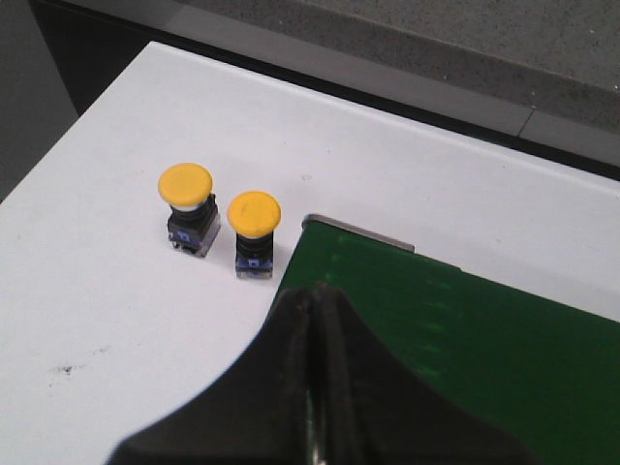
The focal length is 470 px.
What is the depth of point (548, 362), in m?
0.29
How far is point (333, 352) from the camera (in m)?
0.09
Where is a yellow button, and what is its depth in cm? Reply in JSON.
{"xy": [255, 213], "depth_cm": 33.5}
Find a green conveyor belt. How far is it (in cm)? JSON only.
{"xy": [528, 362], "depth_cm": 29.3}
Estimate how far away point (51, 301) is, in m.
0.36
